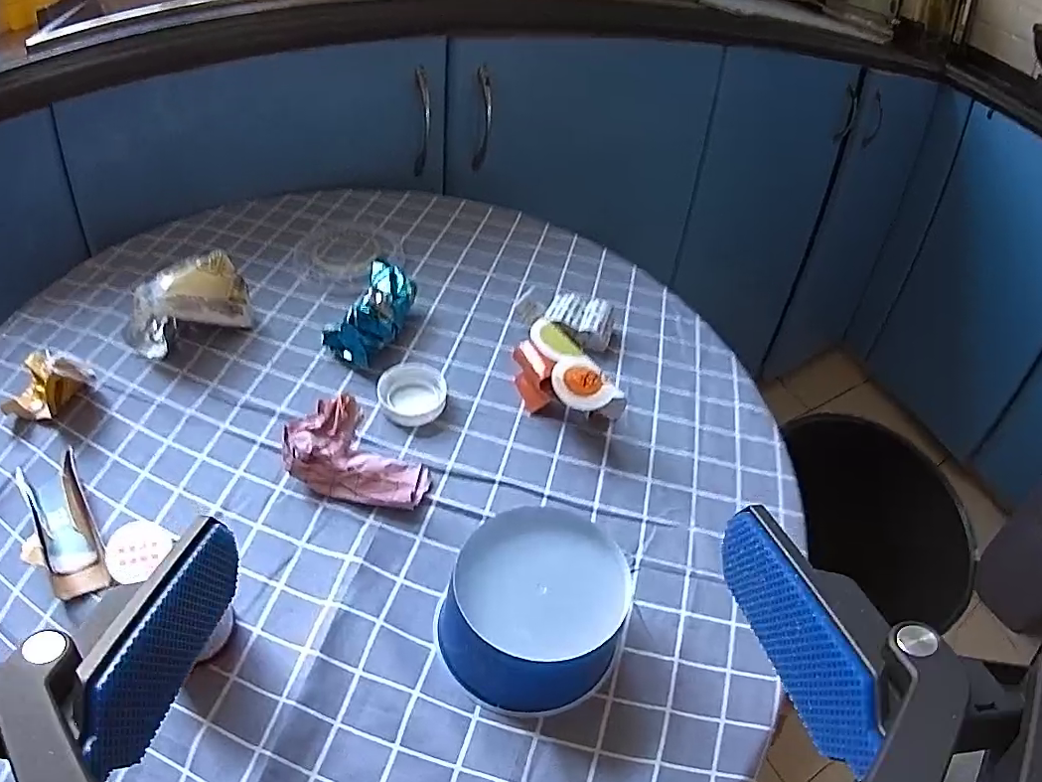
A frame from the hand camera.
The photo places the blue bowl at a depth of 0.21 m.
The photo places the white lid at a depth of 0.36 m.
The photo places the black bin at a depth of 0.48 m.
